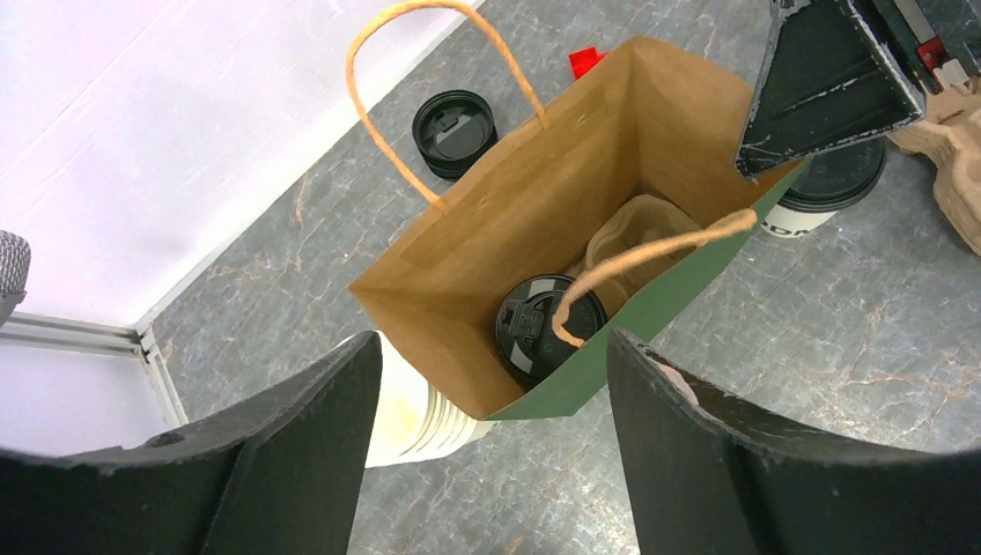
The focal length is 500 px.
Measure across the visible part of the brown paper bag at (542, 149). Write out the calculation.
Real size ≈ 22.4 cm
Edge pixels: (374, 318), (653, 39)
Size in pixels = √((653 - 374)² + (318 - 39)²) = 395 px
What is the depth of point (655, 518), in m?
0.10
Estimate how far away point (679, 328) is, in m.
0.48
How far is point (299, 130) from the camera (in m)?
0.67
